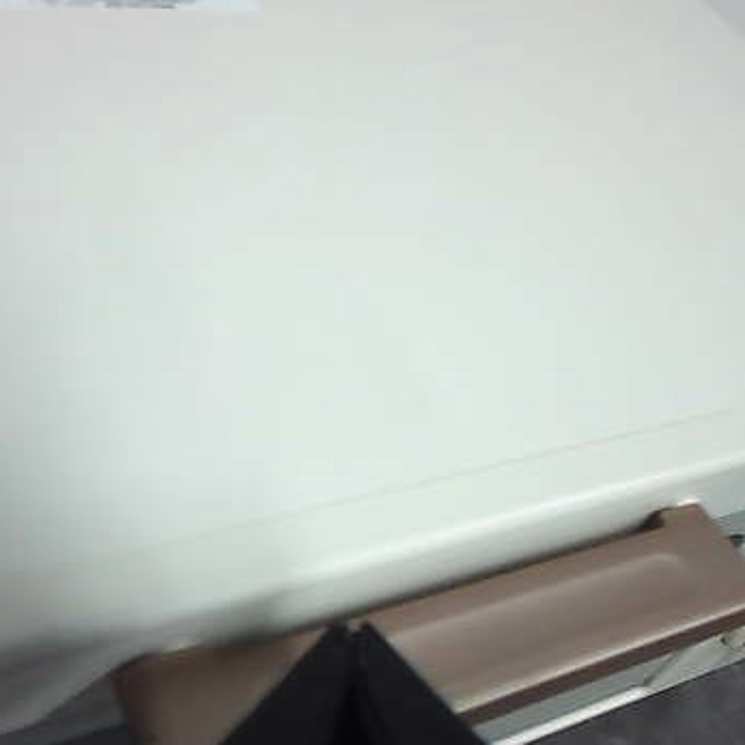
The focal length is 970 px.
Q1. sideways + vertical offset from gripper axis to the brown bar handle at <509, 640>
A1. right by 1.1 inches / down by 1.0 inches

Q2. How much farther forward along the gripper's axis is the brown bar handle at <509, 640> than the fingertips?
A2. 2.1 inches

